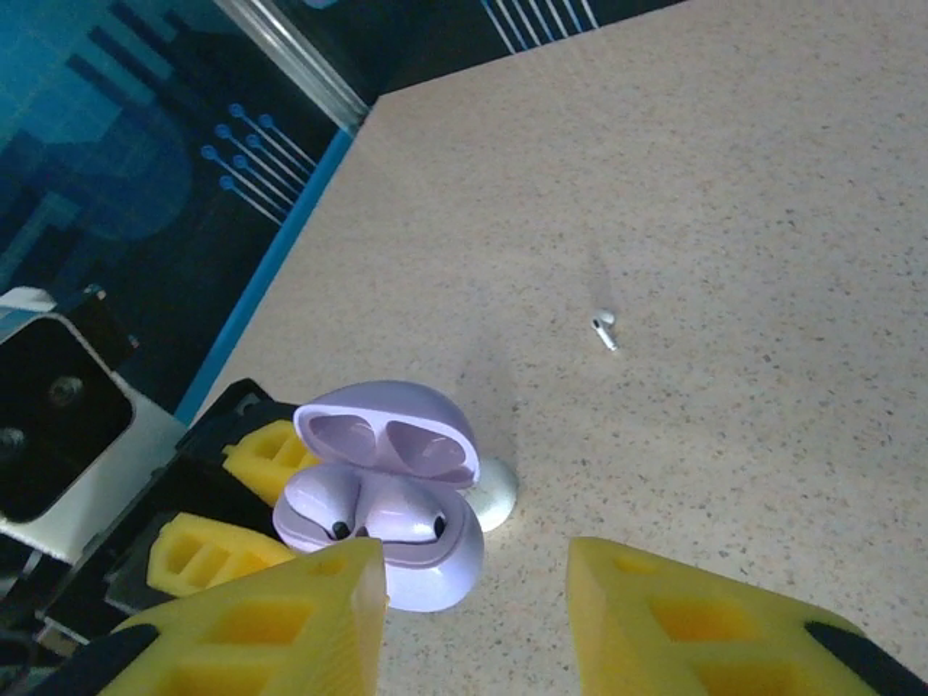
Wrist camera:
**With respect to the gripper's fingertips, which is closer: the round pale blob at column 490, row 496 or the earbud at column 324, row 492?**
the earbud

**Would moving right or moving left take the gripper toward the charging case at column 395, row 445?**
left

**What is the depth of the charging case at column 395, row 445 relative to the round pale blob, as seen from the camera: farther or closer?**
closer

